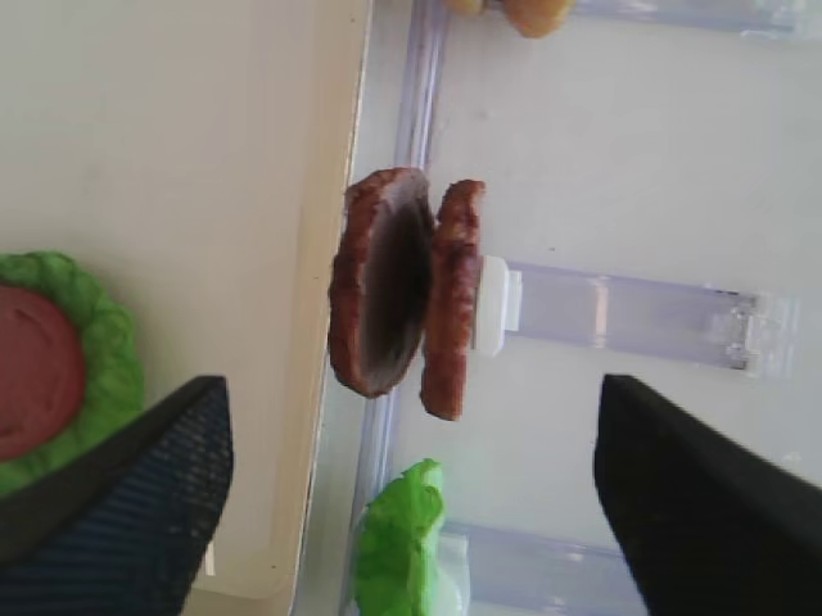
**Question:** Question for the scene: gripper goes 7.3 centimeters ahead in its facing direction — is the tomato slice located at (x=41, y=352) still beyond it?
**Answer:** Yes.

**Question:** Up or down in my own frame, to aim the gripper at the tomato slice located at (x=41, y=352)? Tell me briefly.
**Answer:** Move down.

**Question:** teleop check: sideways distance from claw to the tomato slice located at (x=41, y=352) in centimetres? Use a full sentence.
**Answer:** The arm's lateral step to align the jaws with the tomato slice located at (x=41, y=352) is 16.4 centimeters left.

